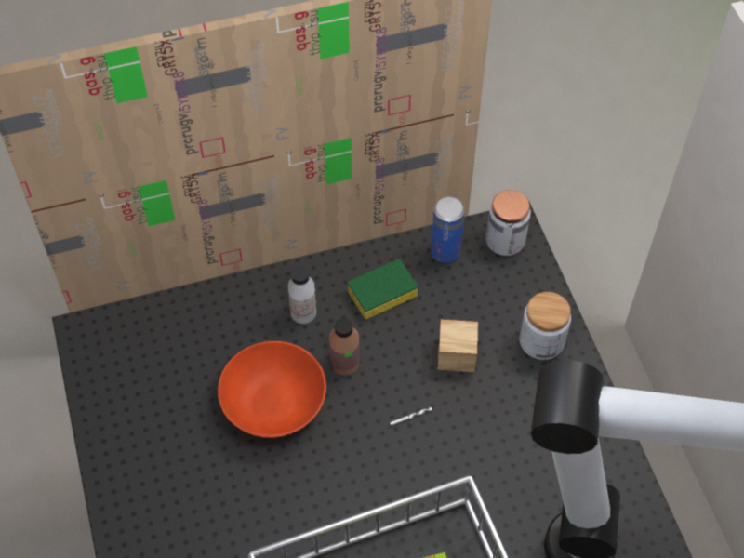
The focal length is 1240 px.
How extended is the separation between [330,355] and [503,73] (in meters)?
1.46

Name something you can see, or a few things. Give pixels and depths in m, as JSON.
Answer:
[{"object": "block", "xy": [458, 345], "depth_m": 2.057}]

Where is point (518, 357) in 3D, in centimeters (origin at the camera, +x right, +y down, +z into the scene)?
(25.0, 13.4, 211.6)

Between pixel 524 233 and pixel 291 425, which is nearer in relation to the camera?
pixel 291 425

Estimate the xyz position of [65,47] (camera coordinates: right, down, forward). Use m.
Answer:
(-0.826, -0.623, 3.346)

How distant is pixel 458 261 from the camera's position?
7.295 feet

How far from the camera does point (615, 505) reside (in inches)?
71.53

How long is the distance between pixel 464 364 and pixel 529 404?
0.13 m

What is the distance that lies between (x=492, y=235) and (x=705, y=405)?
2.215 feet

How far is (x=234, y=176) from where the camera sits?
245.6 centimetres

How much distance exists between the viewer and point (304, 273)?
81.11 inches

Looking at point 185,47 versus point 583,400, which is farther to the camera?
point 185,47

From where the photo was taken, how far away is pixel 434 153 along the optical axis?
258.7 centimetres

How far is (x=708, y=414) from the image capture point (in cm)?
159.7

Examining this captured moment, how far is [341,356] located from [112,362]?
396mm

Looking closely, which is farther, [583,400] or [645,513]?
[645,513]

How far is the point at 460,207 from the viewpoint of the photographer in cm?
212.3

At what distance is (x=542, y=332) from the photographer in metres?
2.04
